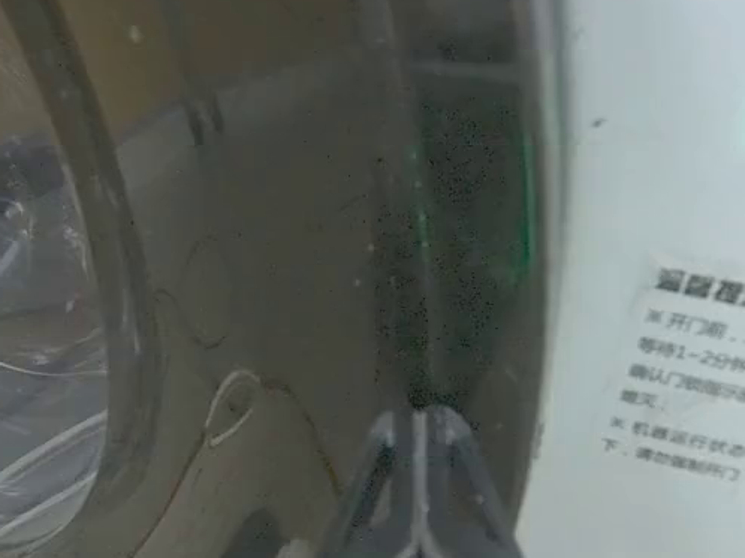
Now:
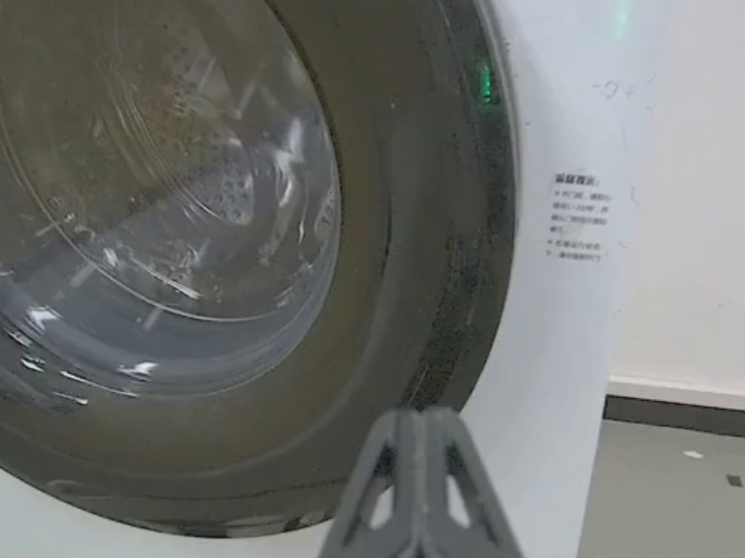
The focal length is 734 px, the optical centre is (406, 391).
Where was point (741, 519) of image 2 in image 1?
out of view
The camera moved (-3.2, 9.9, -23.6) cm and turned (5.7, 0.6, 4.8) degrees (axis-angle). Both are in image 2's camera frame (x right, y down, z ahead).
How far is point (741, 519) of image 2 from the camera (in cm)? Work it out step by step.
Match in image 1: out of view, so can't triangulate
Depth ≈ 88.7 cm
